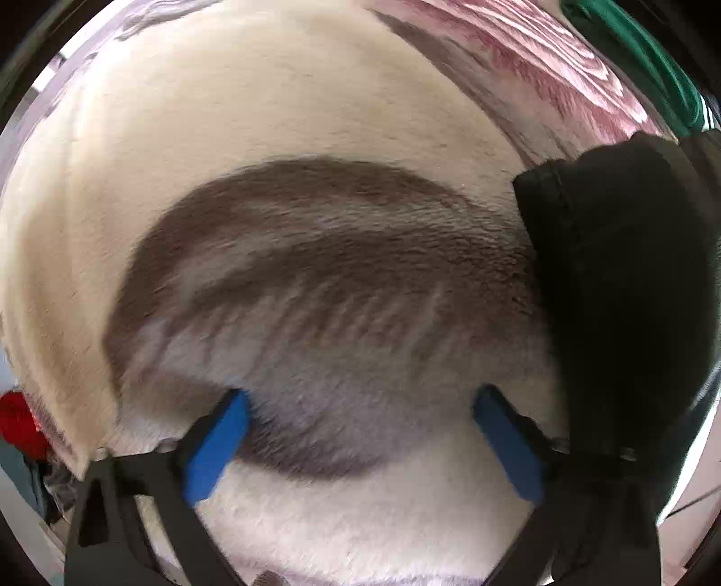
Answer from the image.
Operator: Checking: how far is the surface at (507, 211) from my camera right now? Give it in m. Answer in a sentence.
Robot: The camera sees the surface at (507, 211) at a depth of 0.111 m.
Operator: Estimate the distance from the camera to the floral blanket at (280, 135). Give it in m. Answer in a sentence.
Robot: The range from the camera to the floral blanket at (280, 135) is 0.105 m.
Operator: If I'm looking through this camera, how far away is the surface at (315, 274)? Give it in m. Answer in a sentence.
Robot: From the lens, the surface at (315, 274) is about 0.103 m away.
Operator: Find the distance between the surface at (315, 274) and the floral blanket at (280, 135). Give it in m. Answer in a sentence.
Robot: Between the surface at (315, 274) and the floral blanket at (280, 135), the distance is 0.070 m.
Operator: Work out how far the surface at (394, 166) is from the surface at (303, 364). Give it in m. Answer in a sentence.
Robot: The vector from the surface at (394, 166) to the surface at (303, 364) has a length of 0.091 m.
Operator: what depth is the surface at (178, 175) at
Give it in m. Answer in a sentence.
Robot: The surface at (178, 175) sits 0.100 m from the camera.
